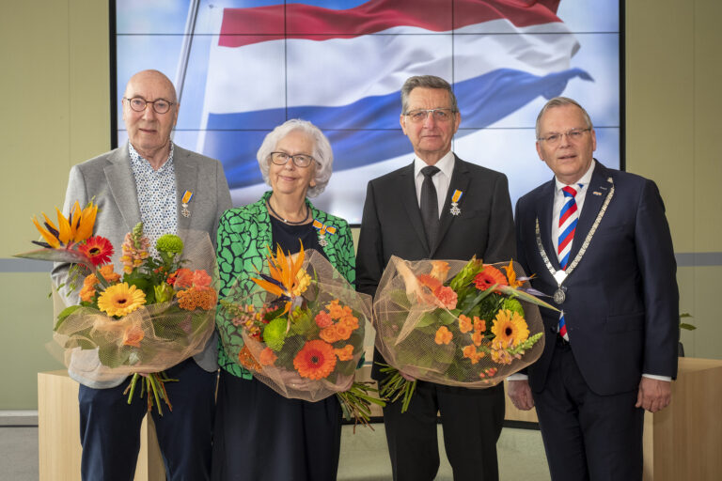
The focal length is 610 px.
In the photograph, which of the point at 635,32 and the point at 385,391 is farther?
the point at 635,32

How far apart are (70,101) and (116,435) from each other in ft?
14.1

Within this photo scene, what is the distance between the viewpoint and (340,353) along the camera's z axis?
1.76 meters

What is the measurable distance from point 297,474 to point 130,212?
109cm

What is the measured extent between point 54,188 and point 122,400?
13.4ft

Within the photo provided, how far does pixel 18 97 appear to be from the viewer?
17.8ft

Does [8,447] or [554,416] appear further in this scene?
[8,447]

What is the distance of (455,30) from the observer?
5.54 m

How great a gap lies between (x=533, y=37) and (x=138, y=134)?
4.33 meters

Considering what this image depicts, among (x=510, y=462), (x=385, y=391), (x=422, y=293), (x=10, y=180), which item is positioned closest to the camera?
(x=422, y=293)

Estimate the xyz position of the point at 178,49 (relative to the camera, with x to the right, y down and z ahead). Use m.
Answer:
(-1.65, -1.72, 5.46)

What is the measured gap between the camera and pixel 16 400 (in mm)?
5395

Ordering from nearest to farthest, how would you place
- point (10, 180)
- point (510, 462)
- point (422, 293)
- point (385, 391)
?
point (422, 293) → point (385, 391) → point (510, 462) → point (10, 180)

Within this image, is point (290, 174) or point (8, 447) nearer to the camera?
point (290, 174)

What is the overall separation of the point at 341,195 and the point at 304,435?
12.0ft

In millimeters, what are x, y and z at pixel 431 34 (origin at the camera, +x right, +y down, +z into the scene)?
(639, -1884, 5535)

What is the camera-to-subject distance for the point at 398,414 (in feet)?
7.22

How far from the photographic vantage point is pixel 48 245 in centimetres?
179

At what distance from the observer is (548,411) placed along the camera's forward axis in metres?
2.29

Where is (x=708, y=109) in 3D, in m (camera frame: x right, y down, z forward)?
(3.22, -1.22, 5.62)

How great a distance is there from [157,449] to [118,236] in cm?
135

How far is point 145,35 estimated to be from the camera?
543 centimetres

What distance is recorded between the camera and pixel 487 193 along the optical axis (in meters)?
2.33
